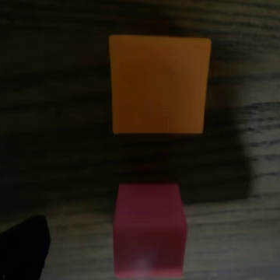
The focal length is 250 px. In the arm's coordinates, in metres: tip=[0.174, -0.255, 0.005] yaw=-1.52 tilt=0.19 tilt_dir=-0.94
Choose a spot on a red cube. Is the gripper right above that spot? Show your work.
Red cube: at (149, 228)
Where the gripper would land: (163, 233)
Gap right in the picture ≈ -0.005 m
Gap up in the picture ≈ 0.010 m
Picture right, in the arm's axes = (cos(yaw), sin(yaw)) = (cos(-1.52), sin(-1.52)) = (0.051, -0.999)
Picture up, in the arm's axes = (-sin(yaw), cos(yaw)) = (0.999, 0.051)
Move = gap right · picture right + gap up · picture up = -0.005 · (0.051, -0.999) + 0.010 · (0.999, 0.051) = (0.010, 0.006) m
New position = tip + move = (0.174, -0.255) + (0.010, 0.006) = (0.184, -0.249) m
Length of the move = √(0.010² + 0.006²) = 0.012 m
Lined up (within 0.02 m)? 0.012 < 0.02, so yes
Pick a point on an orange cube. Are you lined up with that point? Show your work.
Orange cube: at (159, 84)
Where the gripper would land: (163, 233)
Gap right in the picture ≈ -0.002 m
Gap up in the picture ≈ 0.058 m
Picture right, in the arm's axes = (cos(yaw), sin(yaw)) = (cos(-1.52), sin(-1.52)) = (0.051, -0.999)
Picture up, in the arm's axes = (-sin(yaw), cos(yaw)) = (0.999, 0.051)
Move = gap right · picture right + gap up · picture up = -0.002 · (0.051, -0.999) + 0.058 · (0.999, 0.051) = (0.058, 0.005) m
New position = tip + move = (0.174, -0.255) + (0.058, 0.005) = (0.232, -0.250) m
Length of the move = √(0.058² + 0.005²) = 0.058 m
Lined up (within 0.02 m)? 0.058 ≥ 0.02, so no
